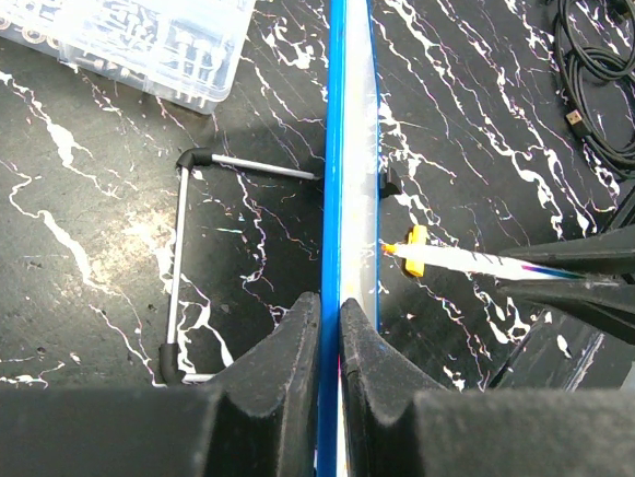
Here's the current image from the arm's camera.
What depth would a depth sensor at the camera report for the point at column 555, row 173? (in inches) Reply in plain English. Looks like 19.4 inches.
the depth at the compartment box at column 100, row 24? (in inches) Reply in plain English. Estimated at 12.2 inches.
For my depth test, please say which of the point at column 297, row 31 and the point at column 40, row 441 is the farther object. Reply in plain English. It's the point at column 297, row 31.
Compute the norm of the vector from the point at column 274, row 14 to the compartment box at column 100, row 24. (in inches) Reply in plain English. roughly 5.4 inches
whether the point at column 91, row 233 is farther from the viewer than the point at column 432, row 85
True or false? false
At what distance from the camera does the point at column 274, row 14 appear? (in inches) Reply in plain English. Roughly 15.2 inches.
